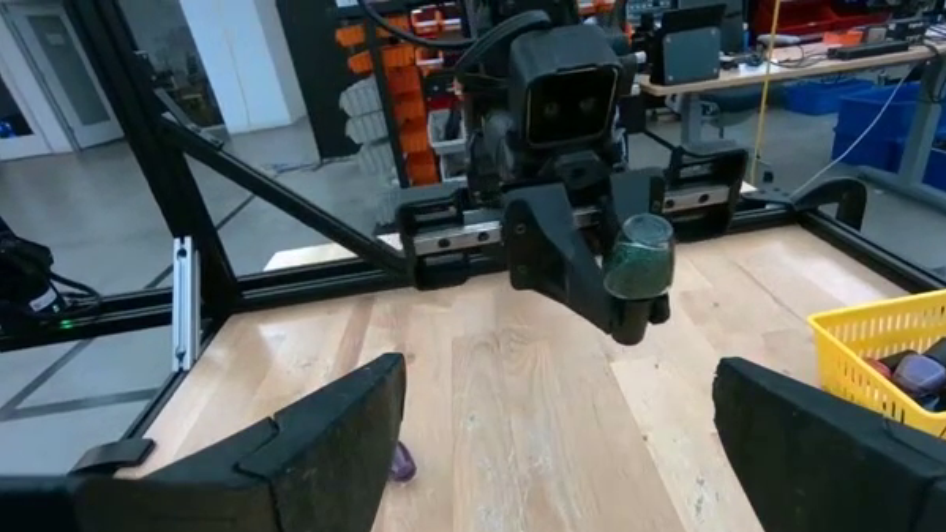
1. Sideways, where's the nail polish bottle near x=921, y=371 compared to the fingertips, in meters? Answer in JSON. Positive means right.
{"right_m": 0.272}
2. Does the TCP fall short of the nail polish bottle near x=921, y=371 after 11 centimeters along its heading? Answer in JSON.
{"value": true}
